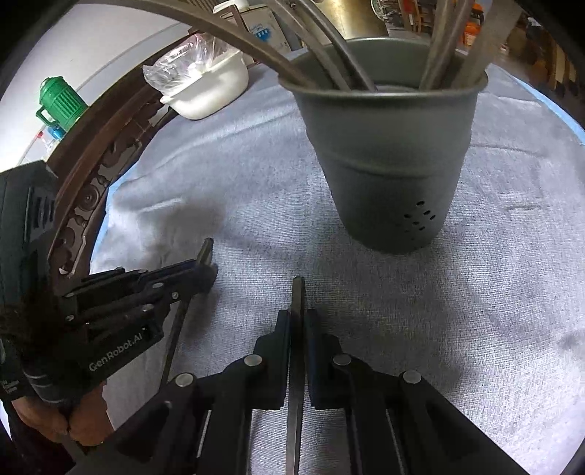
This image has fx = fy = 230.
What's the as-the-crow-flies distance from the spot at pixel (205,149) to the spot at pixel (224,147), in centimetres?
3.9
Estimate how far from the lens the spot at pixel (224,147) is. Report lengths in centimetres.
24.3
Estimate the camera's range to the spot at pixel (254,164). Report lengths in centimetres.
20.5
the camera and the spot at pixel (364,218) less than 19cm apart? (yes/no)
yes
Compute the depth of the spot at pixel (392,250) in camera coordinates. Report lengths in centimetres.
12.1
